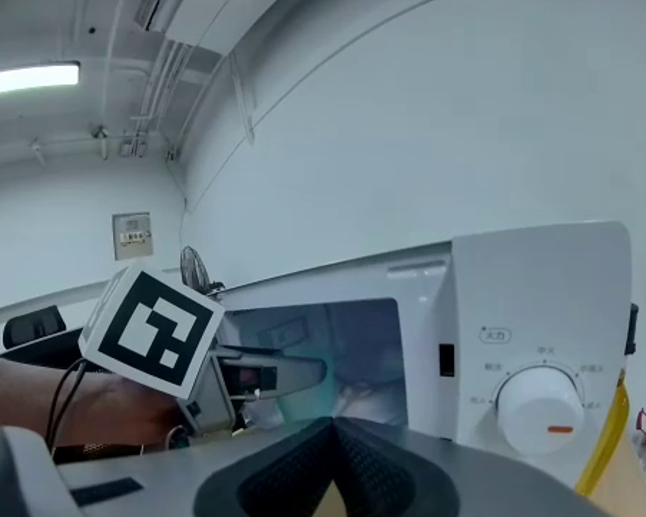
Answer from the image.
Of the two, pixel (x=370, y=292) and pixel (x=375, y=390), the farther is pixel (x=375, y=390).
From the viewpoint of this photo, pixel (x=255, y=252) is 1.43 m away.
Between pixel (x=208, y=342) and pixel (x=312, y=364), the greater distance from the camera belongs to pixel (x=312, y=364).
